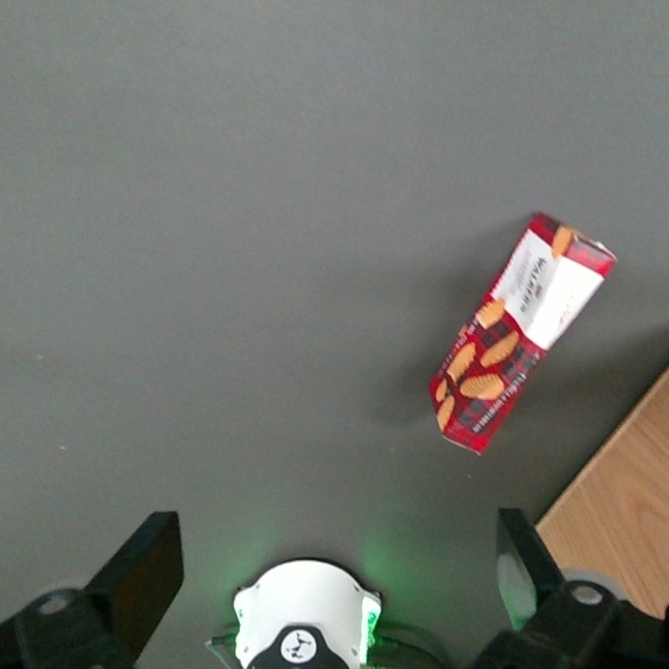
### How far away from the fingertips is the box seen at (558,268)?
33.5 centimetres

